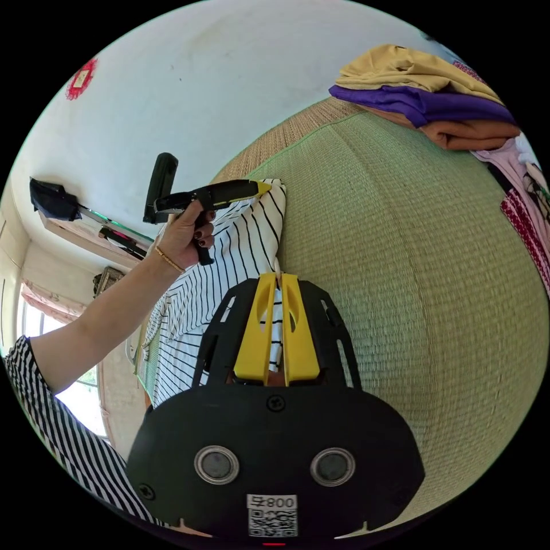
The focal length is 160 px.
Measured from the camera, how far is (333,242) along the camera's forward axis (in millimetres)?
197

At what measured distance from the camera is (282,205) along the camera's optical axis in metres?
0.272

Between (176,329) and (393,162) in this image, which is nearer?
(393,162)

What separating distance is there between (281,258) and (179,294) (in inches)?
16.52

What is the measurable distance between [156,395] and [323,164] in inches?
36.73

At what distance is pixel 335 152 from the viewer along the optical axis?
0.242 m

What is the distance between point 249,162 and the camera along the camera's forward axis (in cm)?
49.4

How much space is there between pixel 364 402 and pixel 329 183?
0.282 m

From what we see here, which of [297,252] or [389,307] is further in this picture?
[297,252]

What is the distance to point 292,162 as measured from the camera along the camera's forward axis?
323mm

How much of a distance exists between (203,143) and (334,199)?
0.758 metres

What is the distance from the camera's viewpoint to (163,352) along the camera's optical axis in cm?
48.2

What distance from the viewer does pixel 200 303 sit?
0.357 metres

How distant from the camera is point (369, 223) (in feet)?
0.559

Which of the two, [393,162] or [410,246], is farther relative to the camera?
[393,162]

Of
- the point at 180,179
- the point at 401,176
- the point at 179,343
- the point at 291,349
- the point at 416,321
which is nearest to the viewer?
the point at 291,349

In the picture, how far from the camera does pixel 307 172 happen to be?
277 mm

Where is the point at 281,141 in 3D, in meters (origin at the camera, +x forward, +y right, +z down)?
(0.405, 0.012, -0.436)

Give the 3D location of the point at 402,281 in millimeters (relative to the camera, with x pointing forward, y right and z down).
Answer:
(131, 124, 3)

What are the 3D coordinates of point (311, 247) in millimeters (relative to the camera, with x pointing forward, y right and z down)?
(217, 47, -43)

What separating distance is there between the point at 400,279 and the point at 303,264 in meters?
0.123

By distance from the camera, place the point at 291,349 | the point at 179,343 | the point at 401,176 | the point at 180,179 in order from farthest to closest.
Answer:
the point at 180,179 → the point at 179,343 → the point at 401,176 → the point at 291,349
